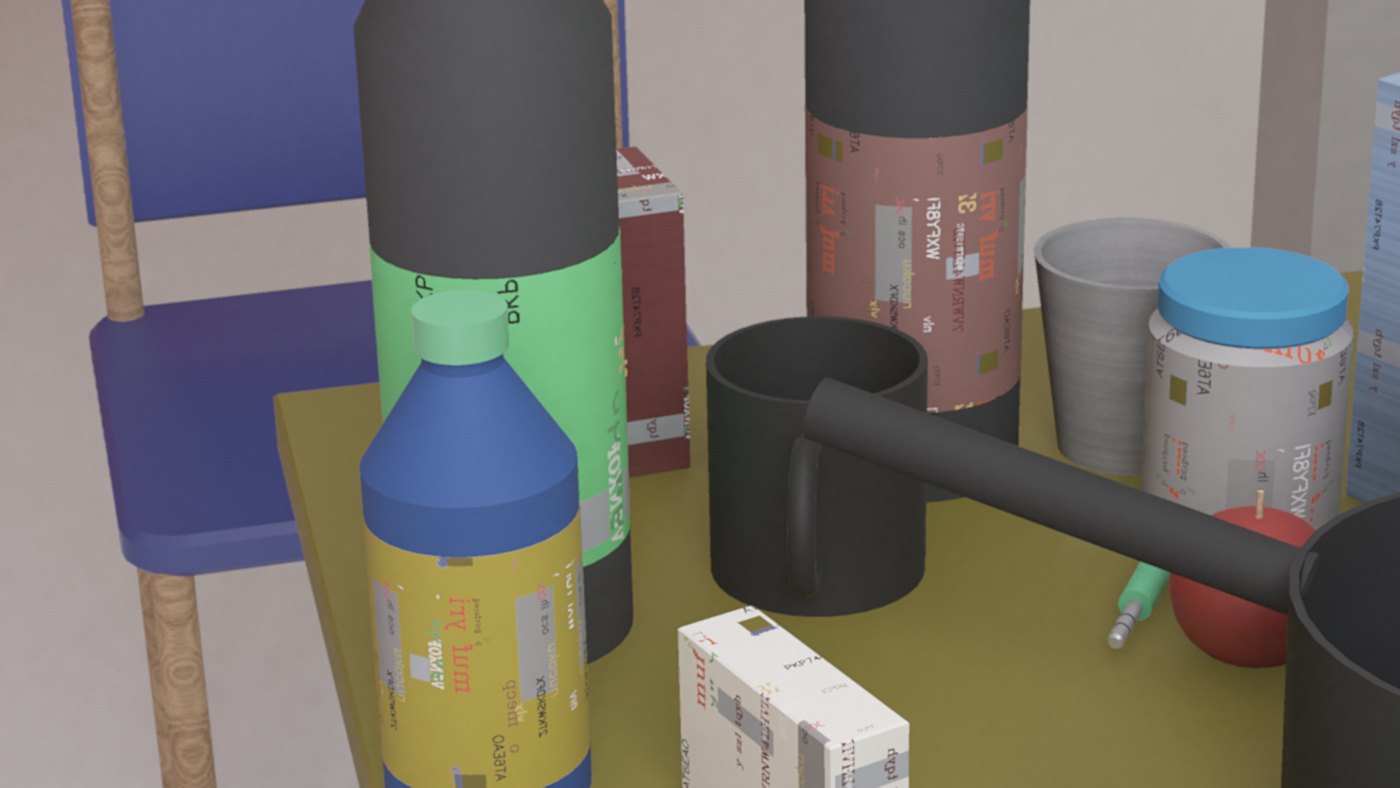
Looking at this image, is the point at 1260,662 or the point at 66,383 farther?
the point at 66,383

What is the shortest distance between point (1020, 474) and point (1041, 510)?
0.044 ft

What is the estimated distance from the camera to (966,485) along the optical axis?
0.917m

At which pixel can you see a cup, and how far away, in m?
[1105,329], 1.121 m

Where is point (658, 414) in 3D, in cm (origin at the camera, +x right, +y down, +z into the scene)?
(-1.7, 0.8, 115.5)

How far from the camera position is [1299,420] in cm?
105.7

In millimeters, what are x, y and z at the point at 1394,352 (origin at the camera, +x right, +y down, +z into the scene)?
(270, -16, 1092)

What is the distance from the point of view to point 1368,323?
109.9 centimetres

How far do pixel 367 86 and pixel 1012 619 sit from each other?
0.312 metres

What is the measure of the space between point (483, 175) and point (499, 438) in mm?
105

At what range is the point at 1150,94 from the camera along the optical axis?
13.321 ft

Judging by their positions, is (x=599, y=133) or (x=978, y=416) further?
(x=978, y=416)

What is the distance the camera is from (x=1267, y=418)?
105.4 centimetres

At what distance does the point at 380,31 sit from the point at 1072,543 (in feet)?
1.154

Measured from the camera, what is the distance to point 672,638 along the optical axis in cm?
103.7

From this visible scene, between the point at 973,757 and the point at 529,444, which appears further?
the point at 973,757

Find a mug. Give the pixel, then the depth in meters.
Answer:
(800, 491), 0.995 meters

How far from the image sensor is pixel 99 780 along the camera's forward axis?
7.903 ft

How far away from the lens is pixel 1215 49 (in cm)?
425.2
